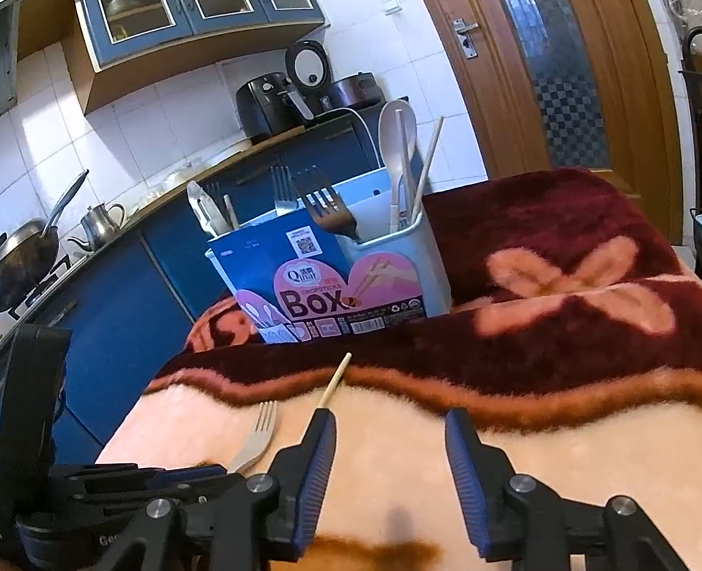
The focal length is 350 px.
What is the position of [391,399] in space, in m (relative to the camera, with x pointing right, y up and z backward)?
(0.024, -0.069, -0.205)

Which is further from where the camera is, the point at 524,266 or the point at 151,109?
the point at 151,109

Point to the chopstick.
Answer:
[334, 381]

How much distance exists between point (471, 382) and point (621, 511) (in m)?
0.139

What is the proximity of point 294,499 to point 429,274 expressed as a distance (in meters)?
0.208

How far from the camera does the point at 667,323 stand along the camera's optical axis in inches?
5.84

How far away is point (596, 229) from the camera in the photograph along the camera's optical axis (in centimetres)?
26.6

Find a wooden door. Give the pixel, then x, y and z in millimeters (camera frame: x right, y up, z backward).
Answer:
[535, 46], at (648, 936, -961)

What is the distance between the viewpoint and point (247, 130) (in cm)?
125.5

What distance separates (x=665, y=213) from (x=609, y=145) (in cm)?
36.4

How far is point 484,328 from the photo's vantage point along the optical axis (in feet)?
0.731

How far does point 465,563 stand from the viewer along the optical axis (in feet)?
0.336

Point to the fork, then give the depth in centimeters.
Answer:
[258,437], 22.6 centimeters

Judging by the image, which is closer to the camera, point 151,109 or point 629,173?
point 629,173

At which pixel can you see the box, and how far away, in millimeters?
(329, 269), 255 millimeters

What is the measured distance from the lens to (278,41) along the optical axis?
1.383 meters

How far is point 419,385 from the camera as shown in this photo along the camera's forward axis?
0.204 meters

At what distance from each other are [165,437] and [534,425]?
1.002ft

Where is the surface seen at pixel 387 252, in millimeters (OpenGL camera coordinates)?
(25, 23, -244)

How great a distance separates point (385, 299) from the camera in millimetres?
264

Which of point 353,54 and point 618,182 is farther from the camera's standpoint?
point 353,54
